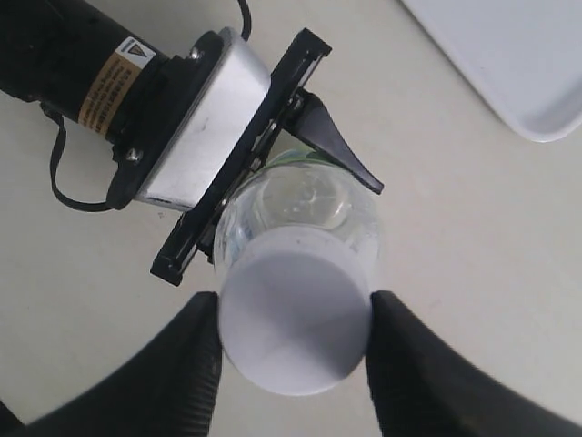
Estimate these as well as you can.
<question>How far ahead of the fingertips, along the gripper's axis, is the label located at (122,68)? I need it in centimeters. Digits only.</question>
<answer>14.2</answer>
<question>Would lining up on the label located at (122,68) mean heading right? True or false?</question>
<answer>false</answer>
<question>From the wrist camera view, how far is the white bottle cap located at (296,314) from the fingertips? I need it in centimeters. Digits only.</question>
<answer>1.8</answer>
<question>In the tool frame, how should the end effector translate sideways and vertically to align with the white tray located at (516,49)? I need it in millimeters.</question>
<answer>175 to the right, 61 up</answer>
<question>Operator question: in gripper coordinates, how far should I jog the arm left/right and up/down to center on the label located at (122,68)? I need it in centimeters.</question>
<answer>8.6 to the left, 5.6 up</answer>
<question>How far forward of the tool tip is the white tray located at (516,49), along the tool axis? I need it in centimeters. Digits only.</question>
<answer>26.3</answer>
